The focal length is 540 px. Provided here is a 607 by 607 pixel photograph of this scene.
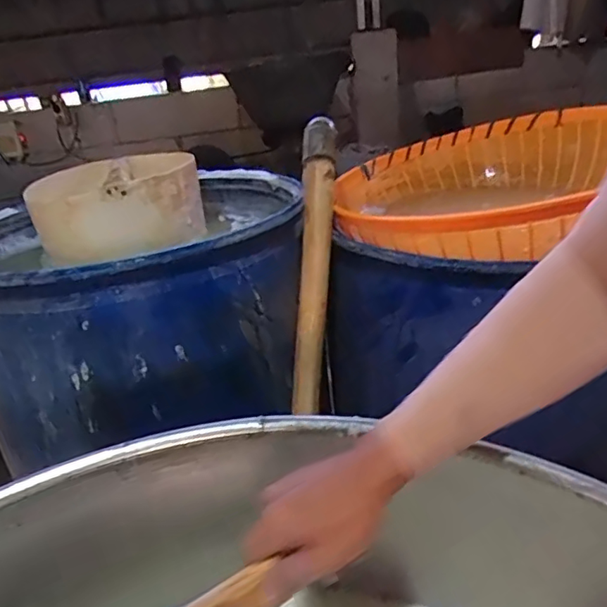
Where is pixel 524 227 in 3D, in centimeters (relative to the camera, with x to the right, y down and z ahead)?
(26.1, -8.9, 64.1)

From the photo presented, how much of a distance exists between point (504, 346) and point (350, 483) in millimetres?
157

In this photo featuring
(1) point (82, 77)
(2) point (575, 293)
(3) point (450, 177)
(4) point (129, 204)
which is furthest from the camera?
(1) point (82, 77)

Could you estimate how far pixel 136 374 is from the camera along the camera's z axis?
699 mm

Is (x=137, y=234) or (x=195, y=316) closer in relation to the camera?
(x=195, y=316)

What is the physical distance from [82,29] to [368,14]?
1.204 meters

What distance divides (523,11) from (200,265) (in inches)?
89.44

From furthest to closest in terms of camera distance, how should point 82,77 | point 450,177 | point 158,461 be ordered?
point 82,77
point 450,177
point 158,461

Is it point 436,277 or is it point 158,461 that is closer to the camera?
point 158,461

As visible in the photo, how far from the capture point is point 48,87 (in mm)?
2337

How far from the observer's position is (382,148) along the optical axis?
8.503 ft

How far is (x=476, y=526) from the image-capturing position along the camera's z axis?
0.565m

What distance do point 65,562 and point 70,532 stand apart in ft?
0.115

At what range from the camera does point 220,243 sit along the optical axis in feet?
2.255

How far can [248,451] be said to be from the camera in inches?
21.34

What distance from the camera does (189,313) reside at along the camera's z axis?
0.701 m

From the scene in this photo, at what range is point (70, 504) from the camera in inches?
19.91

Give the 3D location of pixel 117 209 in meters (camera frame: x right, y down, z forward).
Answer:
(-0.271, -0.137, 0.792)

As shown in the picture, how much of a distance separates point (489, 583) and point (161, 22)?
255.1 centimetres

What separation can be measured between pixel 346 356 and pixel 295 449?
1.040ft

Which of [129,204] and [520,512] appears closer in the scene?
[520,512]

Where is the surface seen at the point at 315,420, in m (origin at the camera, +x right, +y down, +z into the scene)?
(0.011, 0.114, 0.534)

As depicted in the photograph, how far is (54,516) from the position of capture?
19.81 inches
